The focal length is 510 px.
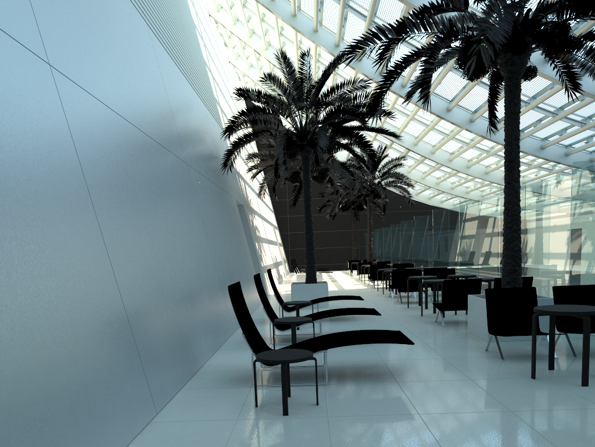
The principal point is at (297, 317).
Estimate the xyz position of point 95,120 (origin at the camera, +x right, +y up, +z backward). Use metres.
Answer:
(-2.09, 2.03, -5.23)

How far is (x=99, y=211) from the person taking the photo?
15.5ft

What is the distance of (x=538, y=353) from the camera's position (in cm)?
690

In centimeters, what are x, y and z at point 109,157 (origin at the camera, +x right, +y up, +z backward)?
(-199, 170, -538)

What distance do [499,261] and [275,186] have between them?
476 inches

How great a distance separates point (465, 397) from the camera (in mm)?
4999

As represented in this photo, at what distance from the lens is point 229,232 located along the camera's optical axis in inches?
494

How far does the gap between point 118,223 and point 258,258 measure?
12834 millimetres

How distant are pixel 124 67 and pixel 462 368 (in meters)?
5.97

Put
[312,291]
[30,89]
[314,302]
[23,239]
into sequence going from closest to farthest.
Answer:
1. [23,239]
2. [30,89]
3. [314,302]
4. [312,291]

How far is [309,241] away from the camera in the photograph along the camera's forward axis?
1385 centimetres

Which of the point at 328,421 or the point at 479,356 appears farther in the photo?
the point at 479,356

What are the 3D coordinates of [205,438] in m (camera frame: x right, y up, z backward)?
(-0.76, -0.99, -4.17)

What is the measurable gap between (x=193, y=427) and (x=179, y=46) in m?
11.0

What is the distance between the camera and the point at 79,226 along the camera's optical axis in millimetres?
4231

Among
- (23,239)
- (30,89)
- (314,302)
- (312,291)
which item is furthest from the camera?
(312,291)

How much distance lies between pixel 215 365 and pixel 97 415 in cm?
323

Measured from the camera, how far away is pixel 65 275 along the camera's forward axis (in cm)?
377

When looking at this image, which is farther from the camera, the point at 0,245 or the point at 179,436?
the point at 179,436

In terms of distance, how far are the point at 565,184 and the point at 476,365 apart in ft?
14.4

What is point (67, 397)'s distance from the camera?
337 cm

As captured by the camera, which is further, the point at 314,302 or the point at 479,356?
the point at 314,302

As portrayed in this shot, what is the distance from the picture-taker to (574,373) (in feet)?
18.9
